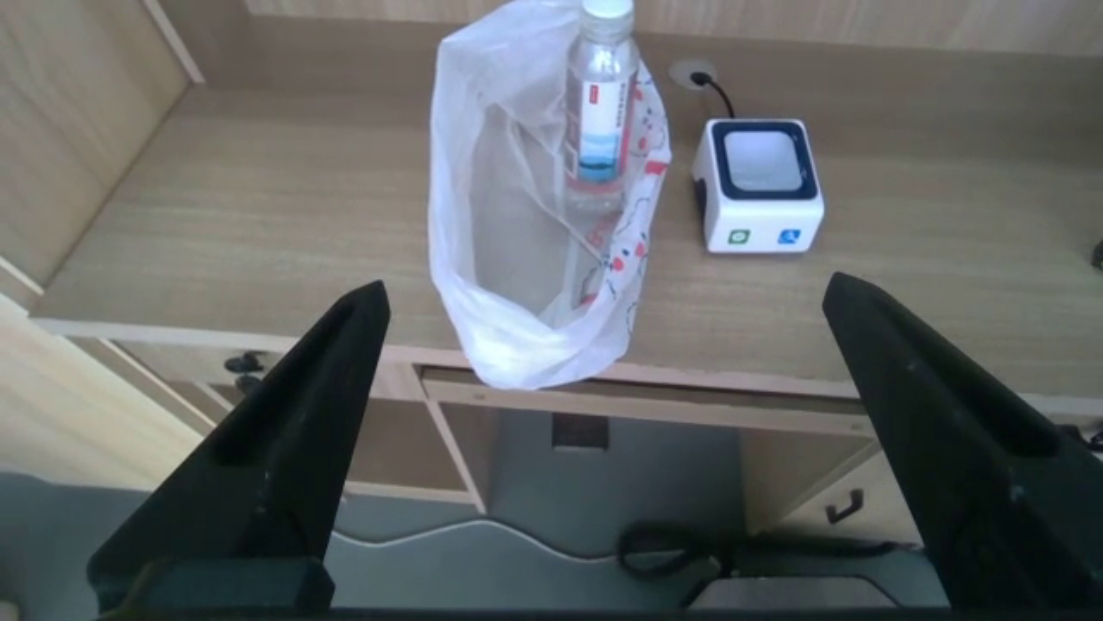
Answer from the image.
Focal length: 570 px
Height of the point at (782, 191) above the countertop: 58mm.
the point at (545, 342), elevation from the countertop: 71mm.
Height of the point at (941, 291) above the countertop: 0mm.
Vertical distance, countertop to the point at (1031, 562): 331mm.
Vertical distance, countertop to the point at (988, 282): 0mm.
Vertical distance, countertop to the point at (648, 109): 92mm.
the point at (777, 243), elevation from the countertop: 19mm.
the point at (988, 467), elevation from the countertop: 330mm.
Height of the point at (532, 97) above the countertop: 42mm.
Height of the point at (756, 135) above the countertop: 64mm.
